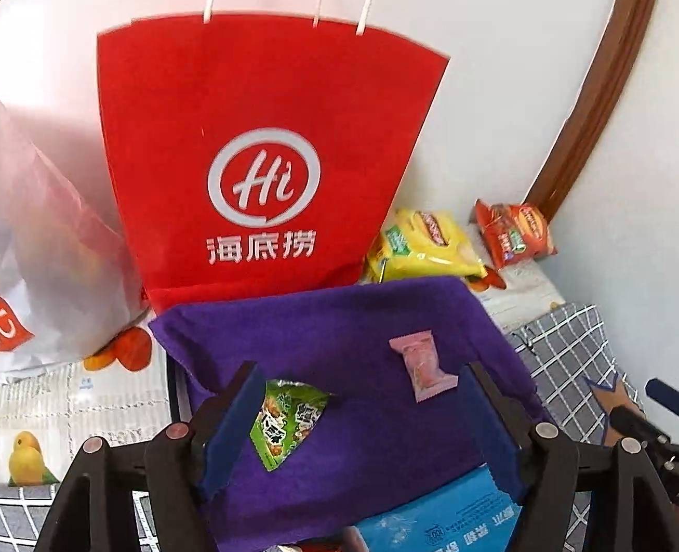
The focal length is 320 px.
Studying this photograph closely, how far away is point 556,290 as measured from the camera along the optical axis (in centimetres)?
48.5

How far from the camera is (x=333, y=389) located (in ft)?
0.932

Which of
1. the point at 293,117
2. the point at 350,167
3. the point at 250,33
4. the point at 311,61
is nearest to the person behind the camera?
the point at 250,33

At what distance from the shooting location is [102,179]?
0.831ft

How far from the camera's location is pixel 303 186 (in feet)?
0.782

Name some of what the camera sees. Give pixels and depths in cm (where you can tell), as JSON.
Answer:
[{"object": "green packet", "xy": [287, 421], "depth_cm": 22.4}, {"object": "purple cloth", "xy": [347, 338], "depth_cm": 32.5}, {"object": "white plastic bag", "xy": [9, 244]}]

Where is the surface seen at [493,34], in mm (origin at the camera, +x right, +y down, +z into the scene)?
(199, -329, 300)

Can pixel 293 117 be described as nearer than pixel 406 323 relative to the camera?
Yes

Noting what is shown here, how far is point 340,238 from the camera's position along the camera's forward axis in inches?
11.55

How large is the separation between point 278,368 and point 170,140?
0.214 meters

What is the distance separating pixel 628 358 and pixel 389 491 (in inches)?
22.98

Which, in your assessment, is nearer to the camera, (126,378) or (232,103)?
(232,103)

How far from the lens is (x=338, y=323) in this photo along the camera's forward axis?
0.332 metres

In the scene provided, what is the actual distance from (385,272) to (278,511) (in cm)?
27.5

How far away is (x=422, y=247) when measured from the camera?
394mm

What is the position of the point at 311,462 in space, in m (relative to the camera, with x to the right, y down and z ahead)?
(-0.025, 0.154, 0.232)

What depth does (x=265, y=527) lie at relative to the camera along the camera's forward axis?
0.182 meters

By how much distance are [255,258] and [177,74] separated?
0.172 meters
